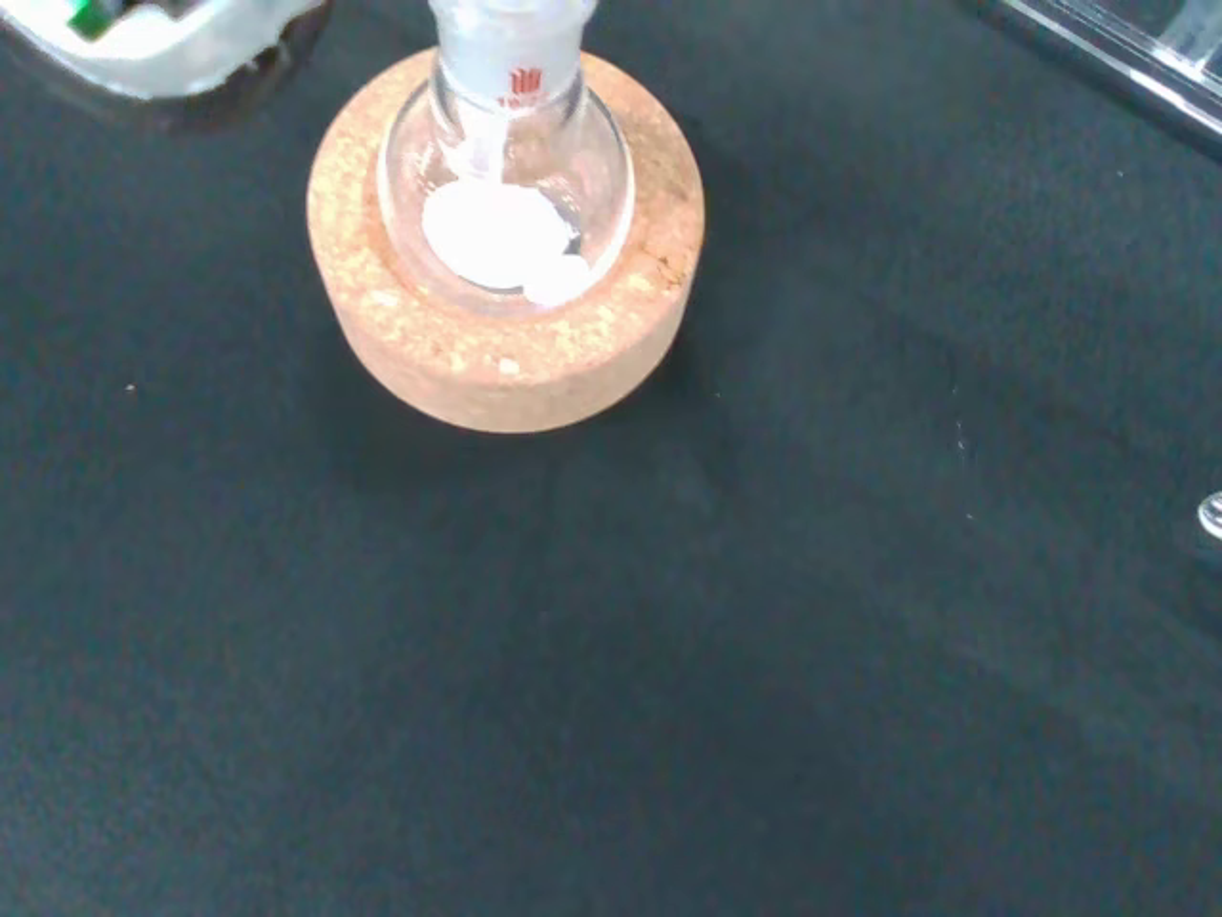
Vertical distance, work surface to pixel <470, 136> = 5.8 cm.
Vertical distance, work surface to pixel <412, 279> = 3.0 cm.
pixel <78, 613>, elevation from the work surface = 0.0 cm.
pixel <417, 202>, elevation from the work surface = 3.7 cm.
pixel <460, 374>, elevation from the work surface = 2.7 cm.
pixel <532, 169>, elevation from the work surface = 5.0 cm.
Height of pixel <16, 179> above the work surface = 0.0 cm.
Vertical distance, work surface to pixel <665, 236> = 3.0 cm.
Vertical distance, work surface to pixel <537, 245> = 3.6 cm.
